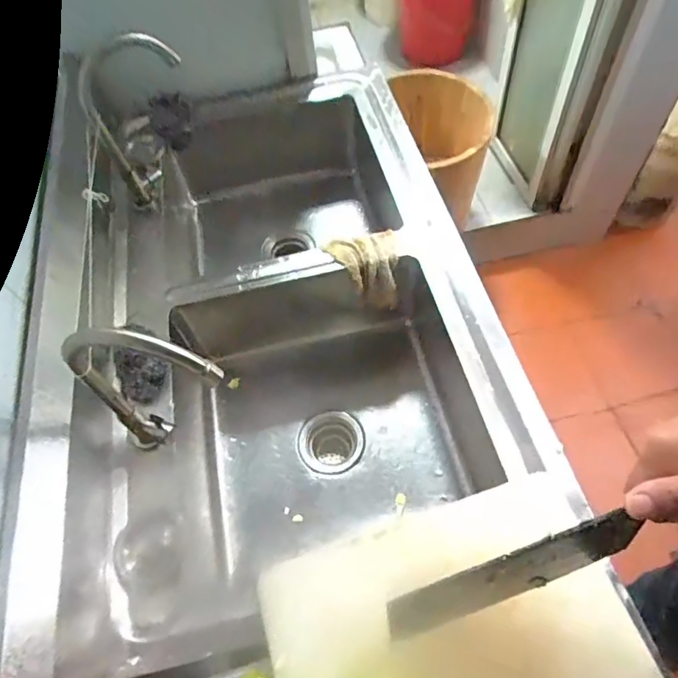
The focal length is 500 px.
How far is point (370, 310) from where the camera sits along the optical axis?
87.8cm

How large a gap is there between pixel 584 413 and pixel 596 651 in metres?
0.972

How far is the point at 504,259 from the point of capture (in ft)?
5.065

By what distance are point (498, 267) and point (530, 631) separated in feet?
4.014

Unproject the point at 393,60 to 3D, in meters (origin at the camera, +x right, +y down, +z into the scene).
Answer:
(0.212, -1.076, 1.944)

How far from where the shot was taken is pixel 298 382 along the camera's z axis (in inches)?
35.70

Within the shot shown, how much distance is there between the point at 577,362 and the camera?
4.578ft

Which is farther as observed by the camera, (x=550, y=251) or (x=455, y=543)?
(x=550, y=251)

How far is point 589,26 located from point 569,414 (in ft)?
3.208

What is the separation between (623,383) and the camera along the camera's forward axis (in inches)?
54.76

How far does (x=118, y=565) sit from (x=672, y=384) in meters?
1.446

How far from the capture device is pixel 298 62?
979 millimetres

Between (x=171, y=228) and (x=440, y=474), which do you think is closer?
(x=440, y=474)

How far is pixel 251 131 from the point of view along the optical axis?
3.291ft

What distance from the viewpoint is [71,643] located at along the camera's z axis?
0.505 metres

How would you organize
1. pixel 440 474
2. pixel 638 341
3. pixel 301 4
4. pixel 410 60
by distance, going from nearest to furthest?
pixel 440 474
pixel 301 4
pixel 638 341
pixel 410 60

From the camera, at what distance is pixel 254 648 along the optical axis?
566mm

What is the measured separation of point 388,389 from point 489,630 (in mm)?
450

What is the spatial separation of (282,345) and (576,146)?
1052 mm

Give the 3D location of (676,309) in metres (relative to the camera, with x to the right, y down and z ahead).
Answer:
(0.943, -0.083, 1.385)

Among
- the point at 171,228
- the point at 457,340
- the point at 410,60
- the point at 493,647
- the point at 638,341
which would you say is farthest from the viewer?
the point at 410,60

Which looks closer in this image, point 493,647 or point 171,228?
point 493,647

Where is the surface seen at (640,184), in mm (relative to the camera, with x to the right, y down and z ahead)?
(892, -457, 1471)
